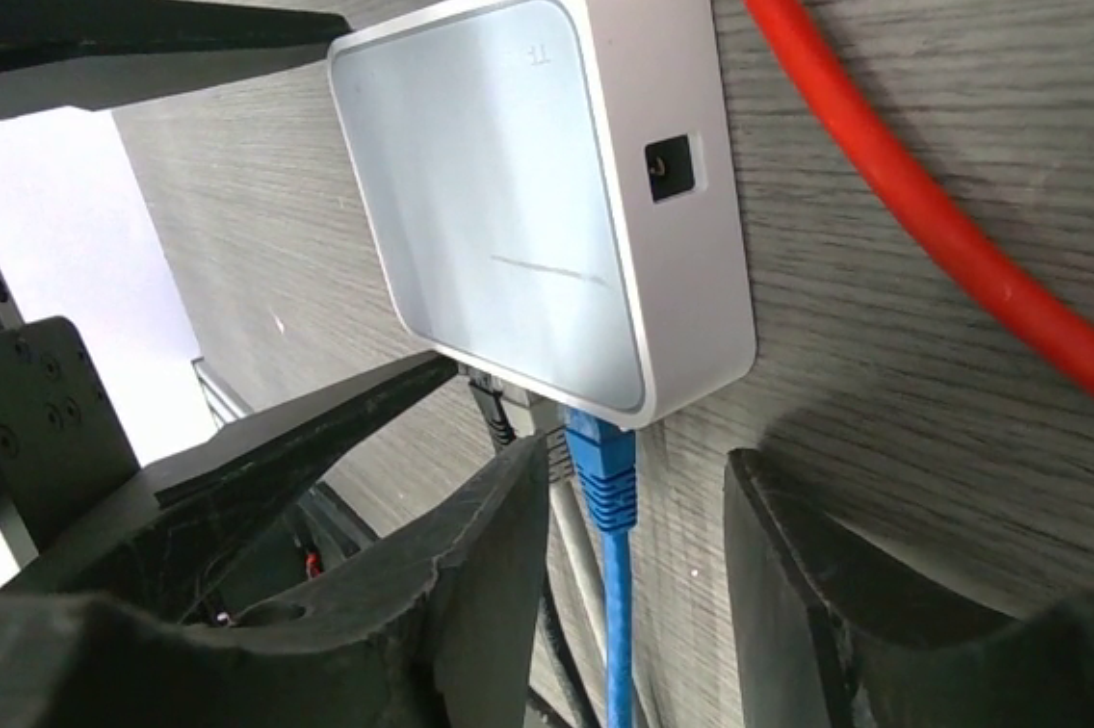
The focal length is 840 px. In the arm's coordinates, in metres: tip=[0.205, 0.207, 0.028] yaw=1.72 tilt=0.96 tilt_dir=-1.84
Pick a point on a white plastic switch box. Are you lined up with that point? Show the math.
White plastic switch box: pixel (528, 97)
Spot straight below the gripper: (700, 425)
Offset right in the picture: about -0.015 m
Offset up in the picture: about 0.062 m
Picture right, in the arm's axes = (cos(yaw), sin(yaw)) = (cos(1.72), sin(1.72)) = (-0.149, 0.989)
Picture up, in the arm's axes = (-sin(yaw), cos(yaw)) = (-0.989, -0.149)
Move = offset right * picture right + offset up * picture up = -0.015 * (-0.149, 0.989) + 0.062 * (-0.989, -0.149) = (-0.059, -0.024) m
Target = tip + move = (0.205, 0.207) + (-0.059, -0.024) = (0.146, 0.183) m
Length of the move = sqrt((-0.059)^2 + (-0.024)^2) = 0.064 m
Lined up (within 0.02 m)? 0.064 >= 0.02, so no
